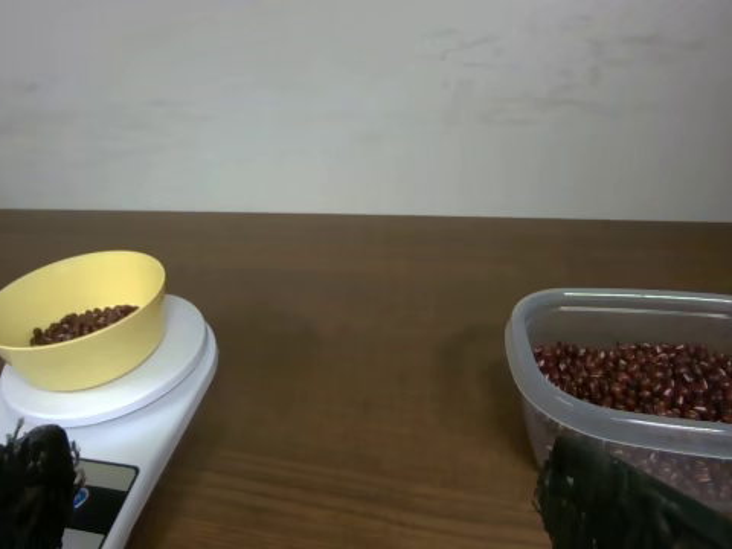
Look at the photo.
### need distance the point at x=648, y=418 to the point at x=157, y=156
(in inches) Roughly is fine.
24 inches.

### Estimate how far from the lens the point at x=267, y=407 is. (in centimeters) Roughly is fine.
34 centimeters.

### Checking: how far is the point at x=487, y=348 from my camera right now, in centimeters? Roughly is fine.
40 centimeters.

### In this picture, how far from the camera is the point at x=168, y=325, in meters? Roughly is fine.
0.36 meters.

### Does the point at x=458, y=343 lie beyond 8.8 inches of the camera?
Yes.

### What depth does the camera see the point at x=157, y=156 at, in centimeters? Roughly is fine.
62 centimeters.

